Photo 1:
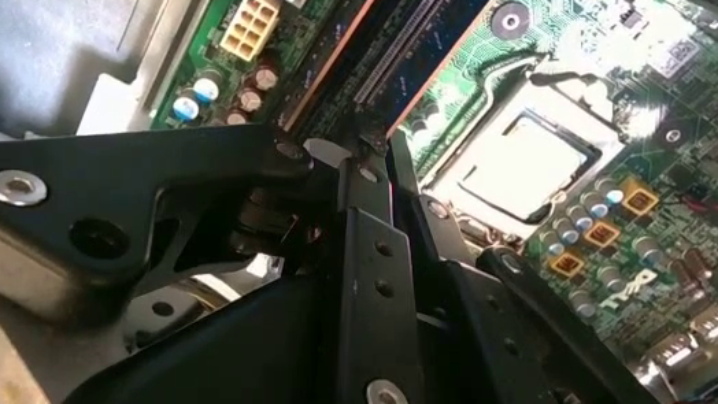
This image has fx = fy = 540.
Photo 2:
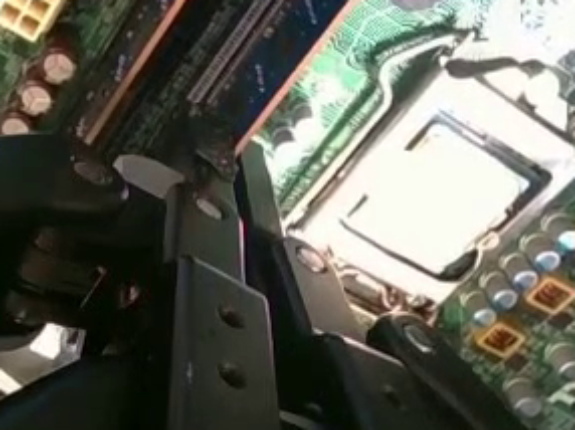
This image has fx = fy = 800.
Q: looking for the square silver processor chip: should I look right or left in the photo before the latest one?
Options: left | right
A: right
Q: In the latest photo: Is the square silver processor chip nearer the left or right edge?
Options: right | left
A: right
